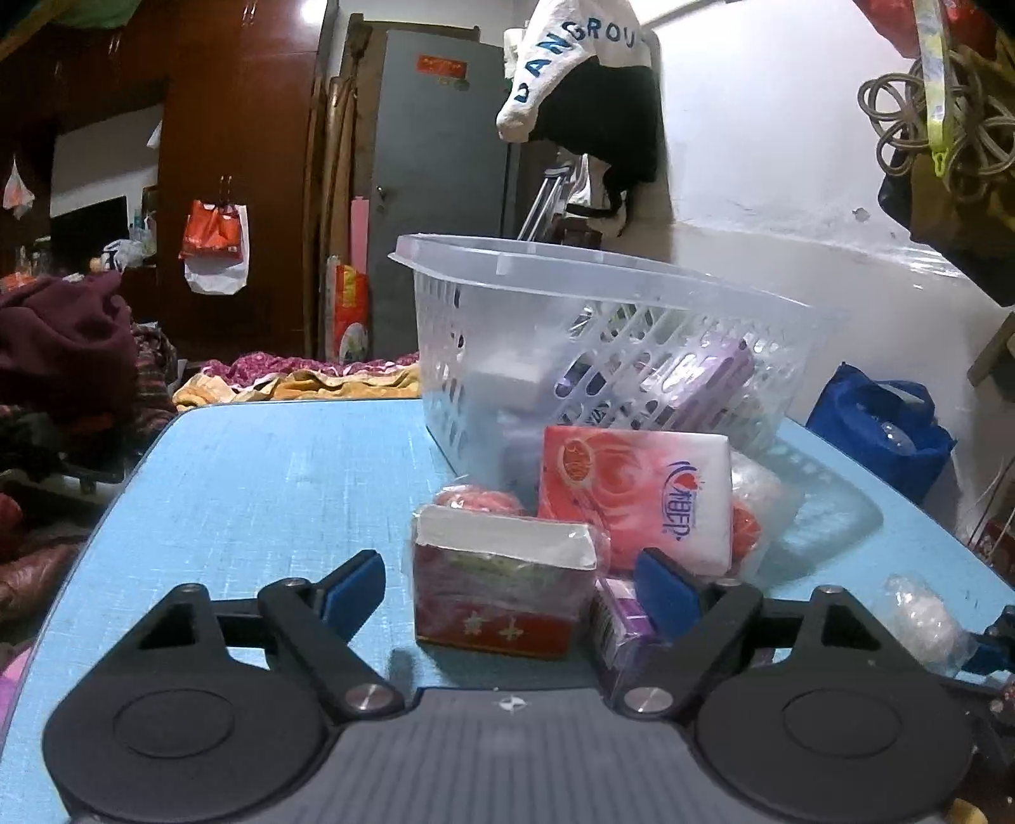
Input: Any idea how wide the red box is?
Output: 5.8 cm.
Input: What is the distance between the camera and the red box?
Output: 14.7 cm.
